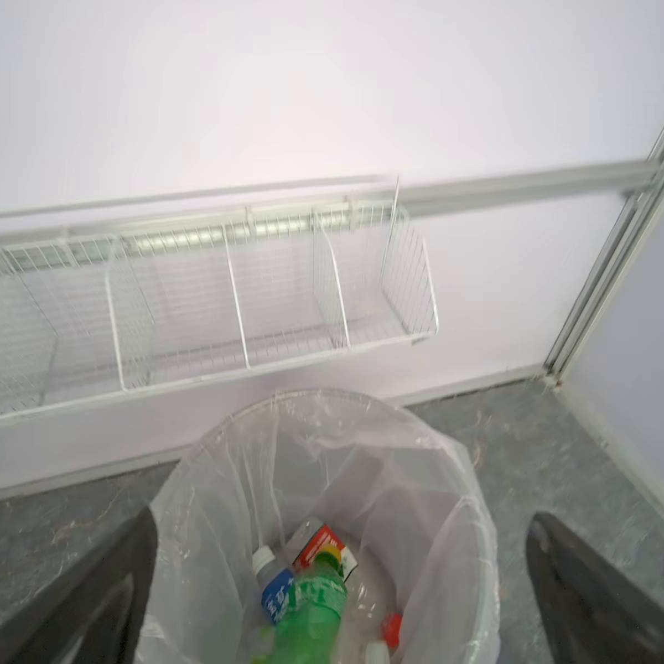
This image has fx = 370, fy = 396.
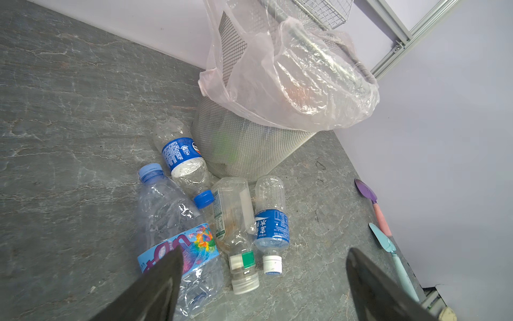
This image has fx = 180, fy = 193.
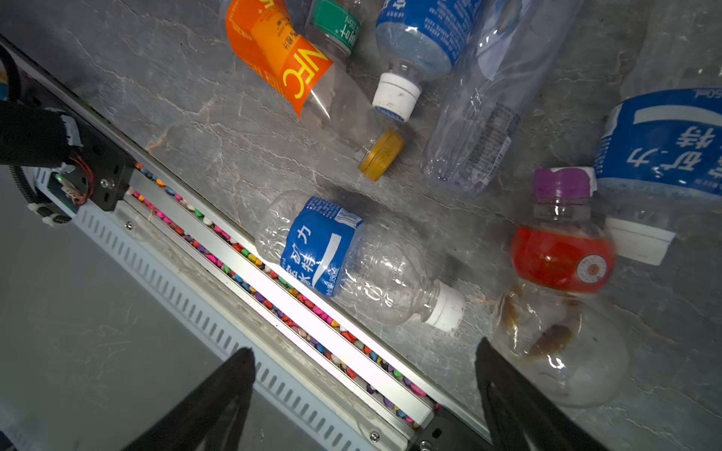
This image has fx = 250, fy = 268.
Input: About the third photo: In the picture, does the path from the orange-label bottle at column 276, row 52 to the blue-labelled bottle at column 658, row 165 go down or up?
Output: down
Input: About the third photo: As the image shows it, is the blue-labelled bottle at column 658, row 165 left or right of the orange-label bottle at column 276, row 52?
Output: right
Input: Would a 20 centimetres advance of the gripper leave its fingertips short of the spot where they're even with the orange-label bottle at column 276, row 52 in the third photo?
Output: no
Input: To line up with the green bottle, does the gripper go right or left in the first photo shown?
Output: left
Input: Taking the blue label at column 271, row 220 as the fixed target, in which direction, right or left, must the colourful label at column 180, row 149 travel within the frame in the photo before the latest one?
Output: right
